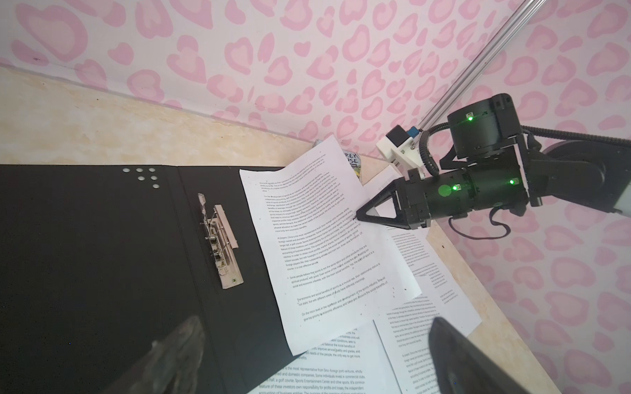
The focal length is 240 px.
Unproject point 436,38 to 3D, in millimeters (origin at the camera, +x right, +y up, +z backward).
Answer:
(313, 384, -615)

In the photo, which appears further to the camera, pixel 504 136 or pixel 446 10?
pixel 446 10

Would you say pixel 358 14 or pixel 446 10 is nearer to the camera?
pixel 358 14

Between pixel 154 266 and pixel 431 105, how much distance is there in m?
0.85

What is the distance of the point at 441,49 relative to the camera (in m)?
0.65

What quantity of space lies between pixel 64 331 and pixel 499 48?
1.02 metres

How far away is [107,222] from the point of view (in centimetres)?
27.0

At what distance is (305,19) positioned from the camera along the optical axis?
46.8cm

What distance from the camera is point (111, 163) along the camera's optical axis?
32.1 cm

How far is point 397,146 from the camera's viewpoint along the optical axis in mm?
354

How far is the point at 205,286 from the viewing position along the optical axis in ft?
0.92

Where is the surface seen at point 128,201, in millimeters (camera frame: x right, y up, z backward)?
(-238, -6, -297)

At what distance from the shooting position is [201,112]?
1.669ft

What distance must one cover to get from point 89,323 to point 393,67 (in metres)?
0.73

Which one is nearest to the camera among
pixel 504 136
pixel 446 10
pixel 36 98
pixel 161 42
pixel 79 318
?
pixel 79 318

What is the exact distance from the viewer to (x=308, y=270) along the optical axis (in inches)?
14.28

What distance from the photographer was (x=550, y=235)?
1.949 feet

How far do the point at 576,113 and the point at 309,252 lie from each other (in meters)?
0.71

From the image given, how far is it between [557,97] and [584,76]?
0.05 meters

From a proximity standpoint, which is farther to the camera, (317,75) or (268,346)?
(317,75)

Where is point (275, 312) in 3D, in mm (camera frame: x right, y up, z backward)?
(-52, -139, -305)

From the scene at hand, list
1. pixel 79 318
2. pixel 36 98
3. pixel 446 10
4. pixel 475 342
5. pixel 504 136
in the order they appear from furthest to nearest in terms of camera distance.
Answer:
1. pixel 446 10
2. pixel 475 342
3. pixel 36 98
4. pixel 504 136
5. pixel 79 318

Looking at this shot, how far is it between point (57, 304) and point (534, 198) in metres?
0.48
